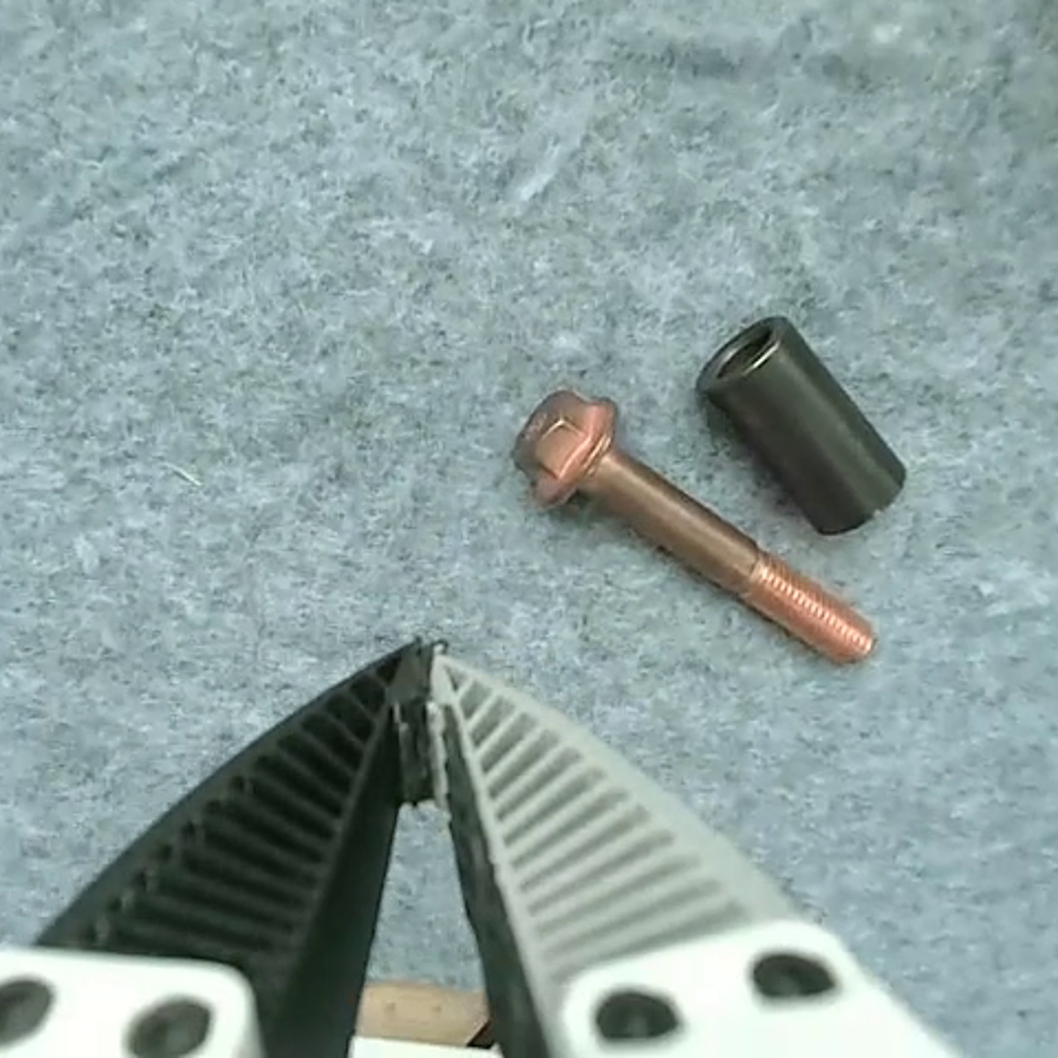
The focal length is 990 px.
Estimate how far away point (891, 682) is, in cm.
19.1
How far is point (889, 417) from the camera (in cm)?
17.3
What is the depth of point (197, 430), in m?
0.18
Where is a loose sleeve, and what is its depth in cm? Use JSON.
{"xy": [801, 426], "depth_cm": 15.8}
